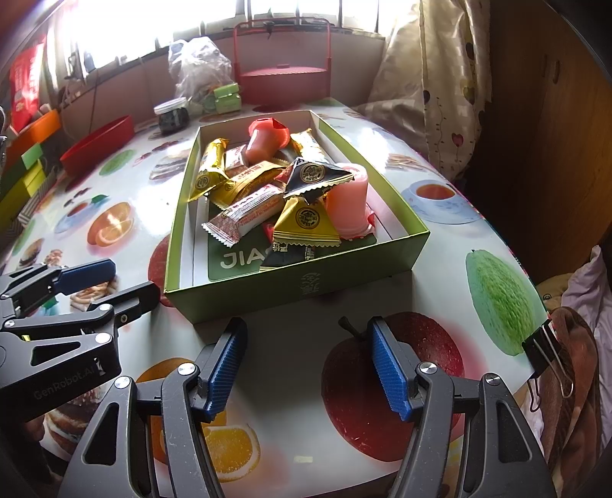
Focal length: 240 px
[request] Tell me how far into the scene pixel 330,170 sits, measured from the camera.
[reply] 4.8 in
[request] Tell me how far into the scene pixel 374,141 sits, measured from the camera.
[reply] 10.9 in
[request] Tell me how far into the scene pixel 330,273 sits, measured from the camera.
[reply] 4.8 in
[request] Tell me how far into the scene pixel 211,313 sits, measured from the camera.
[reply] 4.8 in
